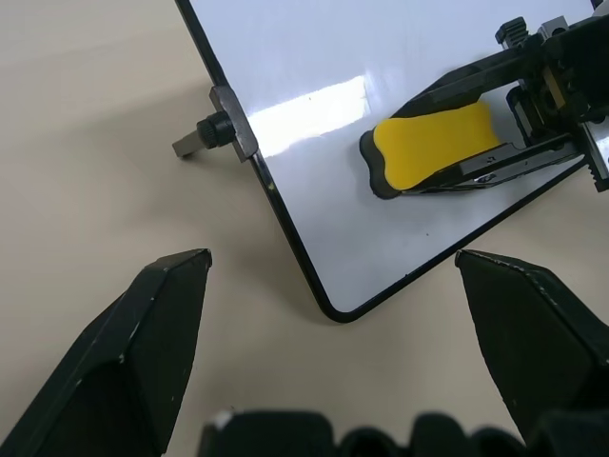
Q1. Guess how far the eraser is from the lens. Report lengths in mm.
A1. 170 millimetres.

Q2. Determine whether the eraser is narrower than 40 millimetres. Write 1 for yes and 0 for no.
A2. 1

